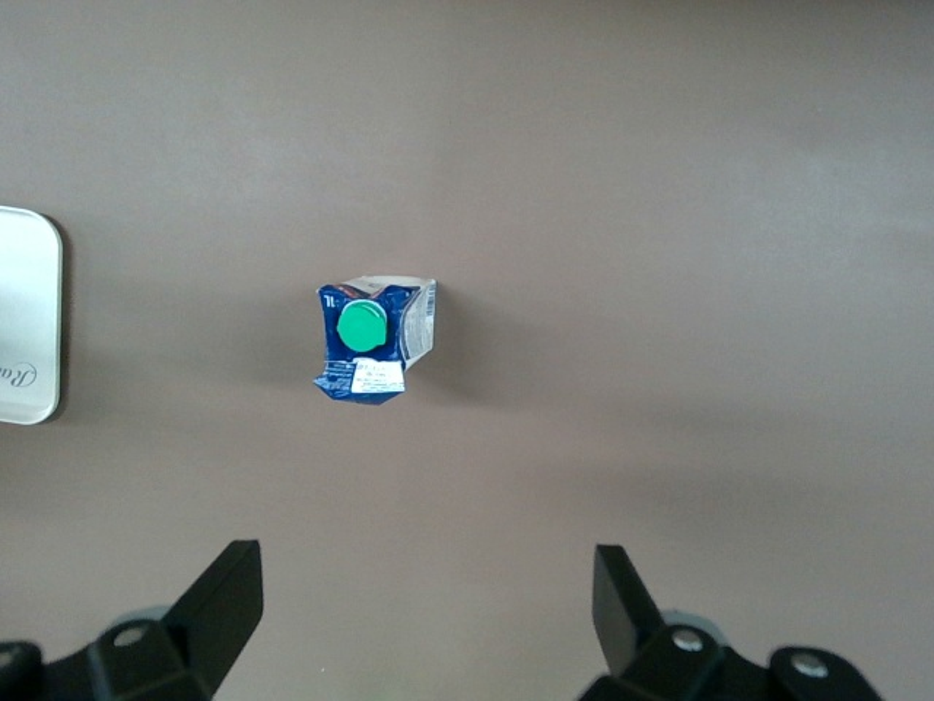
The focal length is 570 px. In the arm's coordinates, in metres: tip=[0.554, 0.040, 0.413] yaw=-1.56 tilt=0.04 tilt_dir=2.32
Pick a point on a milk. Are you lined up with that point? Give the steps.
Milk: at (372, 341)
Going straight down, the gripper lands at: (467, 353)
Offset right in the image ≈ -0.056 m
Offset up in the image ≈ 0.039 m
Image right, in the arm's axes = (cos(yaw), sin(yaw)) = (cos(-1.56), sin(-1.56)) = (0.011, -1.000)
Image up, in the arm's axes = (-sin(yaw), cos(yaw)) = (1.000, 0.011)
Move = offset right × image right + offset up × image up = -0.056 × (0.011, -1.000) + 0.039 × (1.000, 0.011) = (0.038, 0.056) m
Goal = tip + move = (0.554, 0.040) + (0.038, 0.056) = (0.592, 0.096) m
Length of the move = √(0.038² + 0.056²) = 0.068 m
Lined up (within 0.02 m)? 0.068 ≥ 0.02, so no
